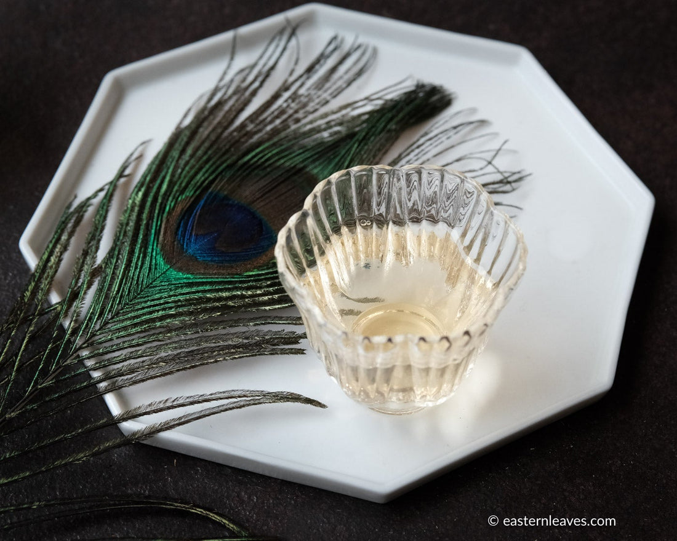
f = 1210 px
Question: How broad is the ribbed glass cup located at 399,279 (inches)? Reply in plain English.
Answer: The width across the ribbed glass cup located at 399,279 works out to 2.6 inches.

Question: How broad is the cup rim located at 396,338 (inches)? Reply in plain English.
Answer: The width across the cup rim located at 396,338 works out to 2.3 inches.

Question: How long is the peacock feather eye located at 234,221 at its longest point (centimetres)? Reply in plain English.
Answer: From one end to the other, the peacock feather eye located at 234,221 is roughly 4.8 centimetres.

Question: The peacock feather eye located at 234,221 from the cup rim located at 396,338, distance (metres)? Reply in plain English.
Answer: The peacock feather eye located at 234,221 and the cup rim located at 396,338 are 0.079 metres apart.

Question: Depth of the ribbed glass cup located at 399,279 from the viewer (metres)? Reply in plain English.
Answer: The estimated depth of the ribbed glass cup located at 399,279 from the camera is 0.330 metres.

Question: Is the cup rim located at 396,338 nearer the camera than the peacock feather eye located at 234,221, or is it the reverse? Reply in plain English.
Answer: Looking at the cup rim located at 396,338 and the peacock feather eye located at 234,221, the camera sits closer to the cup rim.

